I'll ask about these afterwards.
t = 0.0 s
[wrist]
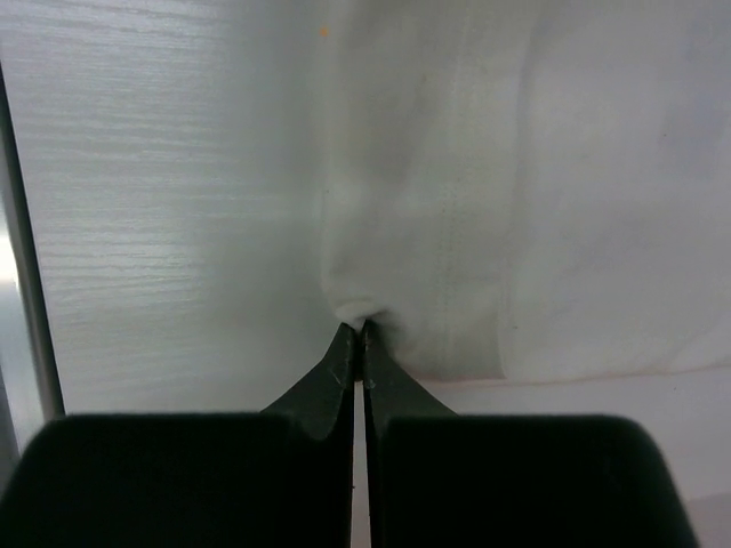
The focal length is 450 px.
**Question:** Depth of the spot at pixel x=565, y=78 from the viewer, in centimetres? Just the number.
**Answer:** 14.7

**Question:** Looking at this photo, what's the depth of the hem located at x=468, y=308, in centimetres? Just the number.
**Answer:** 16.1

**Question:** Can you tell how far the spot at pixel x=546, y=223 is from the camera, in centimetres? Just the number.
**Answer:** 16.0

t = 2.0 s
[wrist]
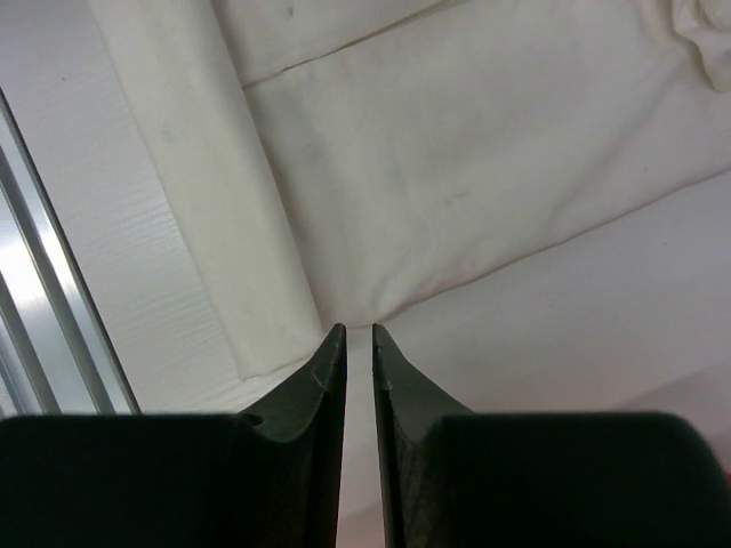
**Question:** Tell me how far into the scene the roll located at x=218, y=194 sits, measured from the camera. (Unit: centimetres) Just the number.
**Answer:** 23.6

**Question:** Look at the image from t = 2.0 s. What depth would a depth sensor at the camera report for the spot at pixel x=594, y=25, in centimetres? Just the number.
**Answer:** 24.2

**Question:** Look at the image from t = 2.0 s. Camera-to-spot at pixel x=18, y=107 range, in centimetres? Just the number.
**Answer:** 25.5

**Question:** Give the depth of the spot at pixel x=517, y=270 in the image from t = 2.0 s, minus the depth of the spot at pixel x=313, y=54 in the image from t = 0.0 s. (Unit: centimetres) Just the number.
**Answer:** 12.2

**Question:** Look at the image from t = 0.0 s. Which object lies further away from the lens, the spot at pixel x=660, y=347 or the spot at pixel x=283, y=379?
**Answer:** spot at pixel x=660, y=347

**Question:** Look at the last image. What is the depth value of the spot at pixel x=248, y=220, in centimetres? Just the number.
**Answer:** 23.5

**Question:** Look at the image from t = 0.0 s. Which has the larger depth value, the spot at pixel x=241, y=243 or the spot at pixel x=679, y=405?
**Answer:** spot at pixel x=679, y=405

